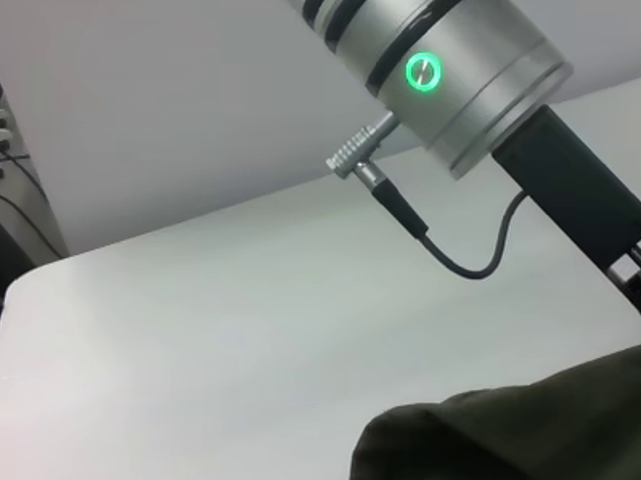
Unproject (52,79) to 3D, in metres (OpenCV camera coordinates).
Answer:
(-0.201, -0.120, 0.736)

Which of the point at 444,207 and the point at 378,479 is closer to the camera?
the point at 378,479

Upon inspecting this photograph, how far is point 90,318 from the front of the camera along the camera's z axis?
2.136 ft

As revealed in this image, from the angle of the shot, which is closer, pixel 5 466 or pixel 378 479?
pixel 378 479

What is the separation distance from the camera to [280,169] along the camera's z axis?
78.9 centimetres

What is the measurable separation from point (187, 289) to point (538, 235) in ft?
0.768

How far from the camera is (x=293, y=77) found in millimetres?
761

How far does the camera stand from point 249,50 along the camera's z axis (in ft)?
2.446

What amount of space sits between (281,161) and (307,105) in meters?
0.050

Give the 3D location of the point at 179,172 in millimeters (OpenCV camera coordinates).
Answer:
(-113, -54, 779)

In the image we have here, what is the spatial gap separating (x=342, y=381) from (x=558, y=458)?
0.133 m

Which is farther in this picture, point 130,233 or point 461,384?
point 130,233

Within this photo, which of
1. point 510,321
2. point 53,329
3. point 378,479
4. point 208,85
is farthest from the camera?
point 208,85

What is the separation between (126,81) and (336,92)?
163 millimetres

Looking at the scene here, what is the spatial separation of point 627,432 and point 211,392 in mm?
223

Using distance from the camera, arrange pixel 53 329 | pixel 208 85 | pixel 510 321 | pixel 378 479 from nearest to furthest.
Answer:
1. pixel 378 479
2. pixel 510 321
3. pixel 53 329
4. pixel 208 85

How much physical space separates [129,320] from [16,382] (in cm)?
7.9

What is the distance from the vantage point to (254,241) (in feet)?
2.285

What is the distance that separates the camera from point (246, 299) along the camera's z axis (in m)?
0.616

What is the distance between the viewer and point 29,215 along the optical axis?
70.33 inches

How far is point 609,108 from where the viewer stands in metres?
0.749

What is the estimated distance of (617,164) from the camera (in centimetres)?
65.4

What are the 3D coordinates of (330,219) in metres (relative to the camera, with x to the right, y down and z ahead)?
(0.007, -0.015, 0.697)
